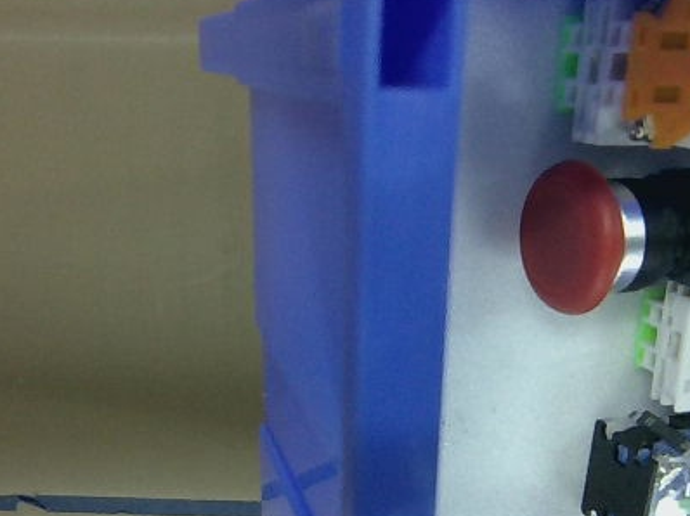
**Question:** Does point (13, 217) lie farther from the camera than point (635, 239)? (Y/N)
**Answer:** Y

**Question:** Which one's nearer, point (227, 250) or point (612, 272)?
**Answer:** point (612, 272)

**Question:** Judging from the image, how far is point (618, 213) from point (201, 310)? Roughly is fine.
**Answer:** 23 cm

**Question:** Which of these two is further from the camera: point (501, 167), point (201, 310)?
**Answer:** point (201, 310)

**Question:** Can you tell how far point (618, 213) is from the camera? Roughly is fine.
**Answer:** 20 cm

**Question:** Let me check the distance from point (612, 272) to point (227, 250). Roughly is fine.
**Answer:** 21 cm

